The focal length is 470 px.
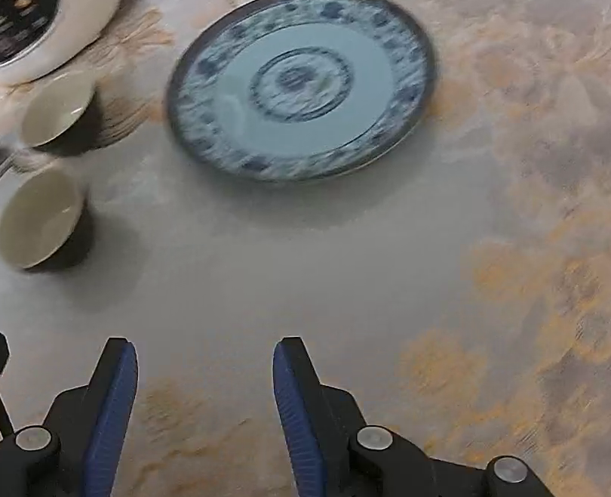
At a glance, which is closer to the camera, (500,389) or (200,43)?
(500,389)

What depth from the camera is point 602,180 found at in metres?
0.185

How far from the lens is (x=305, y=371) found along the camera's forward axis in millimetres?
107

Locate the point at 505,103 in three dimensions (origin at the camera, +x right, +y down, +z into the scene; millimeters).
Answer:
(104, -70, 213)

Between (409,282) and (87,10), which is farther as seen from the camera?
(87,10)

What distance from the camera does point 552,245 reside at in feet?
0.588

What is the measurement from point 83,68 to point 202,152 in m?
0.167

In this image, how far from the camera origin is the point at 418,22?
0.226 meters

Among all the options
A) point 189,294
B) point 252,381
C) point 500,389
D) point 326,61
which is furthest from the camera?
point 326,61

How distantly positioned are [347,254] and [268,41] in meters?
0.145

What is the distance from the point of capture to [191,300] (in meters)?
0.204

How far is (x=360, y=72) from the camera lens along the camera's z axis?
9.23 inches

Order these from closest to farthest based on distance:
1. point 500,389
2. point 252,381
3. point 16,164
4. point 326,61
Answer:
point 500,389
point 252,381
point 326,61
point 16,164

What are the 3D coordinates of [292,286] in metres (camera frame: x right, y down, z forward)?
(-0.005, 0.016, 0.197)

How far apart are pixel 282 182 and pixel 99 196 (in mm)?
112

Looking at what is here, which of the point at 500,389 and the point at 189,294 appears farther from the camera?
the point at 189,294

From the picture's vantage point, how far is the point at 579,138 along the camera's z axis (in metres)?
0.196

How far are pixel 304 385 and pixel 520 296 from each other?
115 mm

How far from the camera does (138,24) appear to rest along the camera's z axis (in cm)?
31.3

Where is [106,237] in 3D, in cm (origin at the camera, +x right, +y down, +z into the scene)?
(-10.5, -0.5, 23.0)

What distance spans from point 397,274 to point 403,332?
0.025m

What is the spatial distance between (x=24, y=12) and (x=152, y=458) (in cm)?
29.3

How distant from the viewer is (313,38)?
0.253 m
